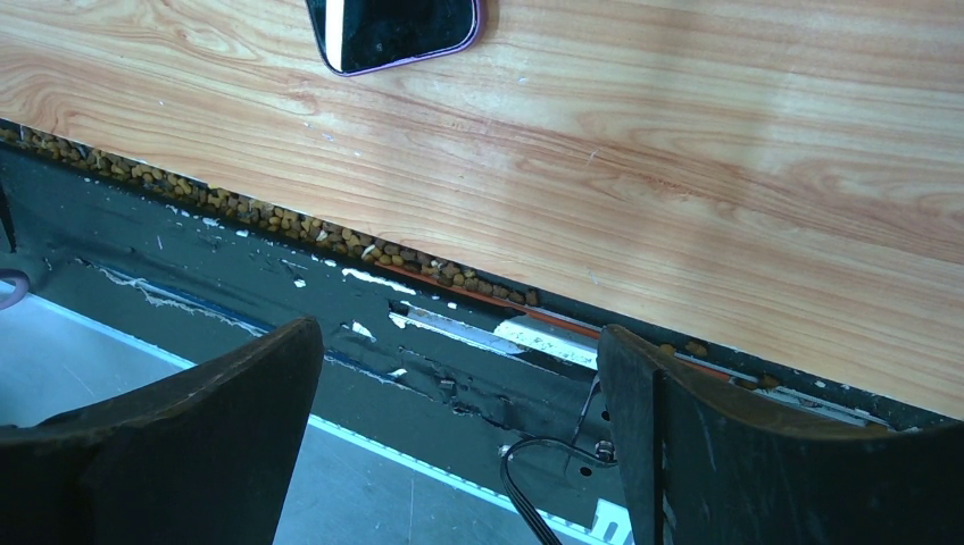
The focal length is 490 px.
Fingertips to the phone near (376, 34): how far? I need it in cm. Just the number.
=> 12
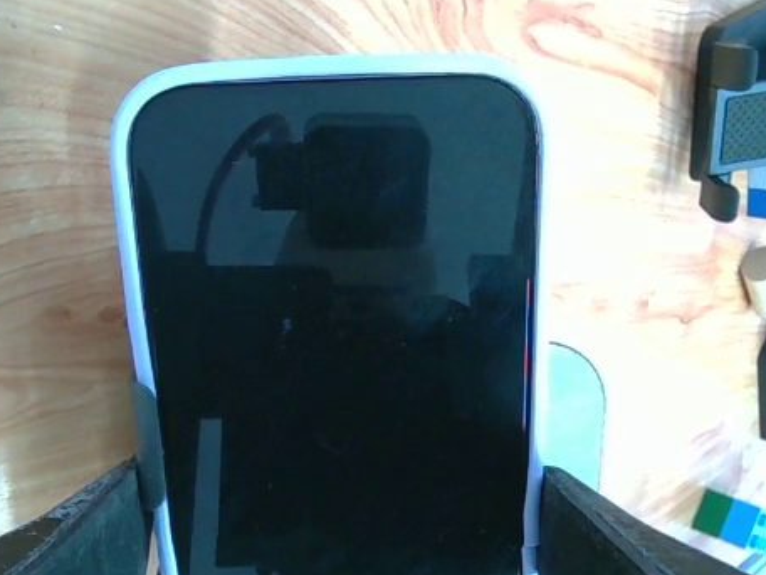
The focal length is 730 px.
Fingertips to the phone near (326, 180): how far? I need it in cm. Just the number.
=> 6
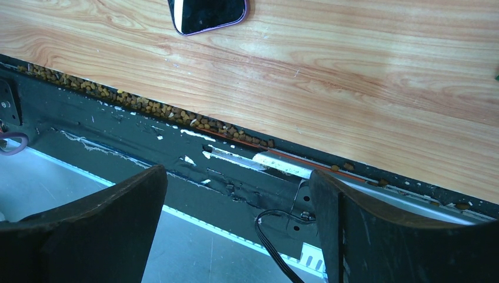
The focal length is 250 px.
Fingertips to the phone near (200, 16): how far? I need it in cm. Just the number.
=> 14
